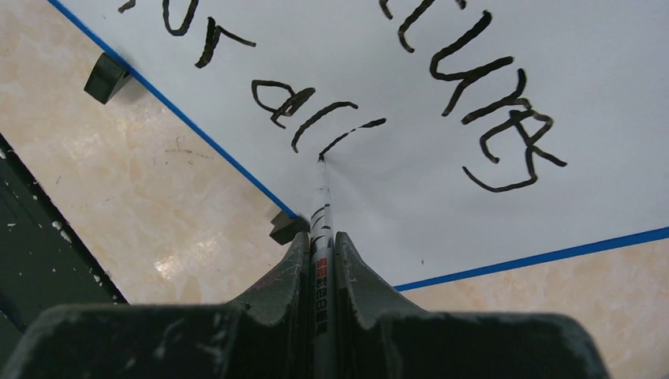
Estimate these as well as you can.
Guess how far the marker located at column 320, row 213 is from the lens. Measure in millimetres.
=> approximately 150 mm
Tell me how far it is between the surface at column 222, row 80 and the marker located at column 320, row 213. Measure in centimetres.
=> approximately 9.1 cm
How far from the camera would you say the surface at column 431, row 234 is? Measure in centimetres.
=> approximately 19.6 cm
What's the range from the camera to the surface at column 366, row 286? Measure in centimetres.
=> approximately 8.6 cm
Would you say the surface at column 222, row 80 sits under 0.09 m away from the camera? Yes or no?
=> no
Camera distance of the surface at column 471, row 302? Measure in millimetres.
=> approximately 324 mm
